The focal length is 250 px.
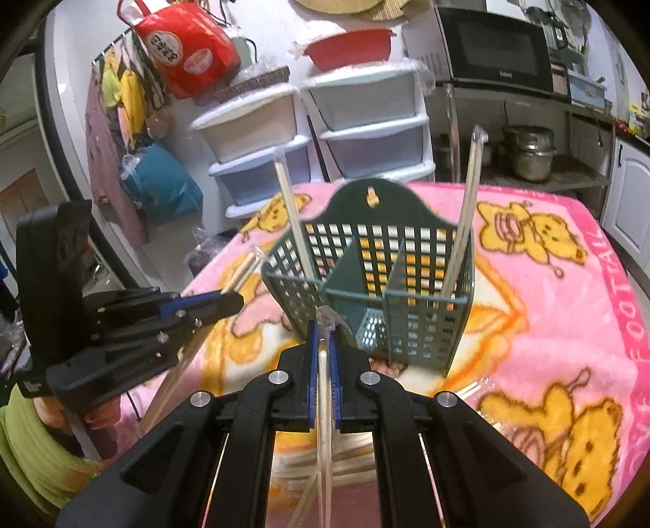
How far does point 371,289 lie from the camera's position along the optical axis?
27.8 cm

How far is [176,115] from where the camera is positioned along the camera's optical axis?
792mm

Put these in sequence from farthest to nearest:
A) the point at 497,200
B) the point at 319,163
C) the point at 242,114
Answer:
the point at 319,163, the point at 242,114, the point at 497,200

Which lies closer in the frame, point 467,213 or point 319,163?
point 467,213

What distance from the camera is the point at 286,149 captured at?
25.75 inches

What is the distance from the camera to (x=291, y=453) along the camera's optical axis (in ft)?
0.600

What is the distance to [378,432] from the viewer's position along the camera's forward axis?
6.0cm

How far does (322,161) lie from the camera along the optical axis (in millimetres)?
762

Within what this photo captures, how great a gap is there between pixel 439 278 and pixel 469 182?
9.8 cm

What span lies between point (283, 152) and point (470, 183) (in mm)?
601

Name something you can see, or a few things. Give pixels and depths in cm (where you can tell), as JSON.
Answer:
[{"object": "dark green slotted utensil basket", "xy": [410, 248], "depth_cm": 21.9}, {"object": "table stand plastic drawer units", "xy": [374, 122], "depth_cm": 61.2}, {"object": "microwave", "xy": [496, 45]}]

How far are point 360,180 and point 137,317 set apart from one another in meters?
0.211

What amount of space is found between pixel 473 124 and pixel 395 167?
603 mm

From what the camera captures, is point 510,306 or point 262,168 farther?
point 262,168

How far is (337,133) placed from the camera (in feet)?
2.067

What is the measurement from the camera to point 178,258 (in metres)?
1.199

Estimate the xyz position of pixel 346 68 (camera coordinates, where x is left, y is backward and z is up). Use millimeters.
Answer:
(-65, -508, 532)

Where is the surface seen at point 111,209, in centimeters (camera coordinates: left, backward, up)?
(111.5, -93.6, 30.2)
